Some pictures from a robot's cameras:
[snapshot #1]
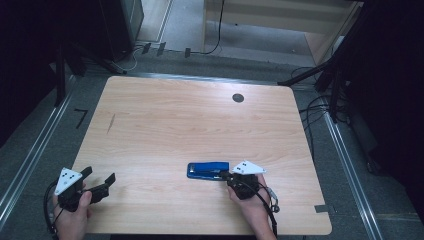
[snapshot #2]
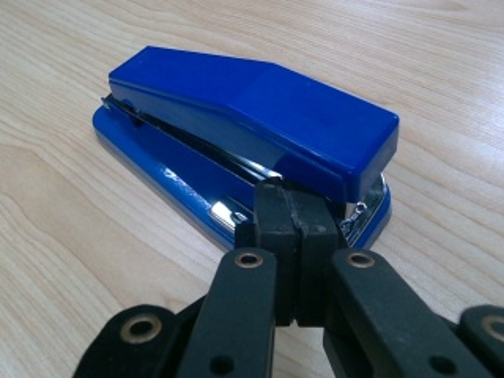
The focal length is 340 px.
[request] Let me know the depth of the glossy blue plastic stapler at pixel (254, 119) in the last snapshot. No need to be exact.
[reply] approx. 92 millimetres
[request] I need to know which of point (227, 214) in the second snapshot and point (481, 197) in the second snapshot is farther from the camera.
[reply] point (481, 197) in the second snapshot
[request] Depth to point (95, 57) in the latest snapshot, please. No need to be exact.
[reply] approx. 205 millimetres
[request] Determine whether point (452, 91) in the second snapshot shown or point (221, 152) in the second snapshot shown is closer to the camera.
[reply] point (221, 152) in the second snapshot shown
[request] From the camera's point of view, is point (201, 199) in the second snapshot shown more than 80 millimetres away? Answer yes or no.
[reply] yes
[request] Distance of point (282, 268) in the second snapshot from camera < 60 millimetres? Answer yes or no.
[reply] no
